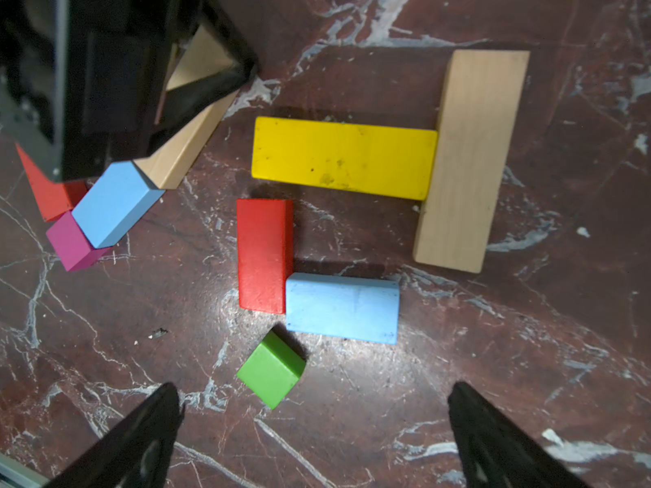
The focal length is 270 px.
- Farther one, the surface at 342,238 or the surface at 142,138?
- The surface at 342,238
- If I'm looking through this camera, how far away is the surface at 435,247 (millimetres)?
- 134 mm
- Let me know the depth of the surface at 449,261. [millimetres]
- 134 mm
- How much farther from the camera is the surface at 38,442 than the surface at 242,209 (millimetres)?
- 88 mm
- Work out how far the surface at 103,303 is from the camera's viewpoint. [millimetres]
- 199 mm
